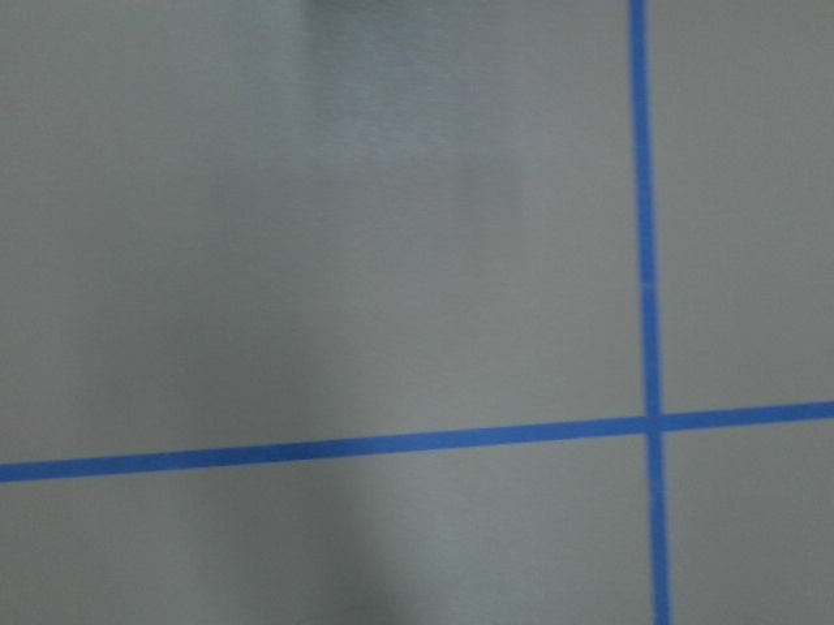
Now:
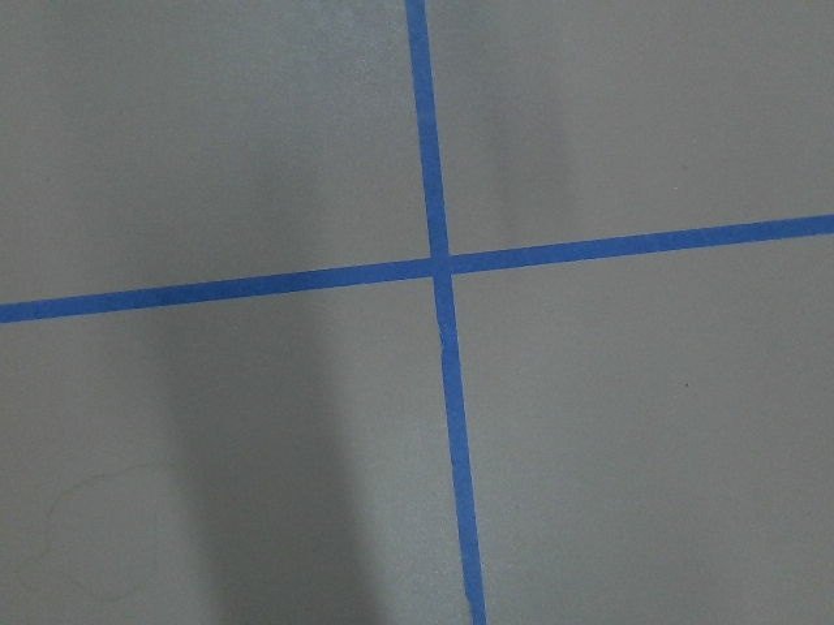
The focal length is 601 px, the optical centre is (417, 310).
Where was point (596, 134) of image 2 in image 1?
out of view
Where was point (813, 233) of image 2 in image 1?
out of view
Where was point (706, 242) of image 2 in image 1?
out of view
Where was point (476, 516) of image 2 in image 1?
out of view
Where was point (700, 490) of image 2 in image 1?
out of view
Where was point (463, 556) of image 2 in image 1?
out of view
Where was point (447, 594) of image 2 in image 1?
out of view
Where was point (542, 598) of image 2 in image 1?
out of view
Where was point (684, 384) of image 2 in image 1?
out of view
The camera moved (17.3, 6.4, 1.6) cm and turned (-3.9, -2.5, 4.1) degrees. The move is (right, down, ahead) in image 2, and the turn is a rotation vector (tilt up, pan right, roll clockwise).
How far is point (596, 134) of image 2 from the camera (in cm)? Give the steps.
Same point in image 1: out of view, so can't triangulate
Depth ~ 31.9 cm
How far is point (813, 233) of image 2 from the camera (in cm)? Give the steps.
Same point in image 1: out of view, so can't triangulate
Depth ~ 32.3 cm
